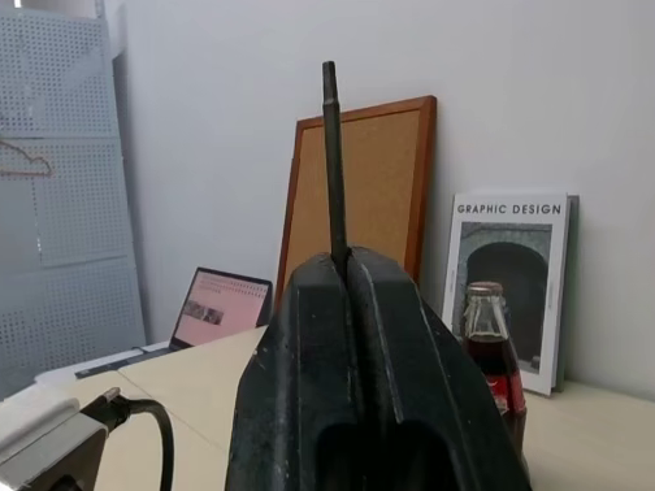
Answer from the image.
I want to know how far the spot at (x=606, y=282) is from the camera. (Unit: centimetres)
63.1 cm.
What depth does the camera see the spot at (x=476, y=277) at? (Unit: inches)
27.3 in.
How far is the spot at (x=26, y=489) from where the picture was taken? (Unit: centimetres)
12.9 cm.
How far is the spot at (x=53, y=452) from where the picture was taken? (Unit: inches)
5.5 in.
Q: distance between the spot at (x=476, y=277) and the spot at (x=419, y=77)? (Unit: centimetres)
31.1 cm.
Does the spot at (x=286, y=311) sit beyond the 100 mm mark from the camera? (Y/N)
N.
